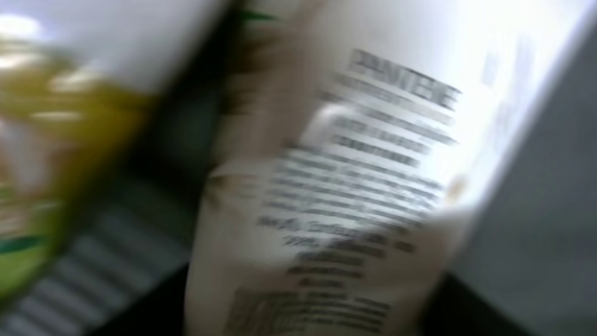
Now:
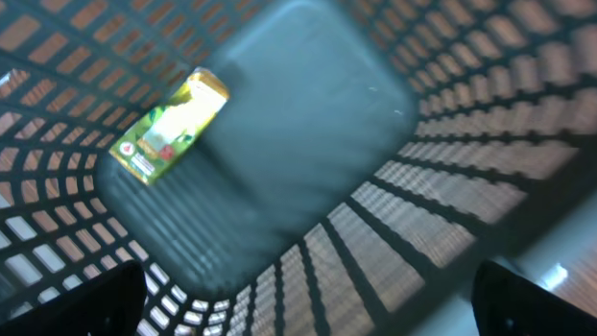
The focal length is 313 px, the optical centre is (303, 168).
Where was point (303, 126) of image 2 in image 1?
out of view
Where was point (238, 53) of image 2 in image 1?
out of view
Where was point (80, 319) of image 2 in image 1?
on the gripper
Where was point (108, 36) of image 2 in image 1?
out of view
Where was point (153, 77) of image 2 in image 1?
out of view
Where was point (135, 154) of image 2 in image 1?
out of view
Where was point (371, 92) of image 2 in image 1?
out of view
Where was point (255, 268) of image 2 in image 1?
out of view
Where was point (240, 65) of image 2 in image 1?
out of view
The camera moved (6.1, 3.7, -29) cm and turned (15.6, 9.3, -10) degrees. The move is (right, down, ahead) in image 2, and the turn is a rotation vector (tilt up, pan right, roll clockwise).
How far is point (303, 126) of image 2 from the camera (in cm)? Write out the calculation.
Match in image 1: out of view, so can't triangulate
Depth by eye ≈ 37.6 cm
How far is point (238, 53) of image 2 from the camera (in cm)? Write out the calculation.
Match in image 1: out of view, so can't triangulate
Depth by eye ≈ 37.0 cm
